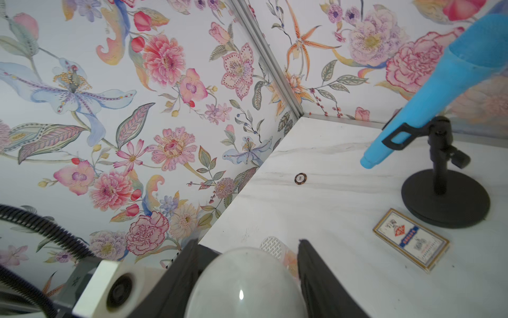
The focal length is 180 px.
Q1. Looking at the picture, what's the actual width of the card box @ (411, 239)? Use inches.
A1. About 2.3 in across.

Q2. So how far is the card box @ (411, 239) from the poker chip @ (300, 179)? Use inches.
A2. approx 11.6 in

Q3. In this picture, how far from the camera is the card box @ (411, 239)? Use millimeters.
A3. 318 mm from the camera.

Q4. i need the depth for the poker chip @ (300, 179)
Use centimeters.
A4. The camera is 57.5 cm from the poker chip @ (300, 179).

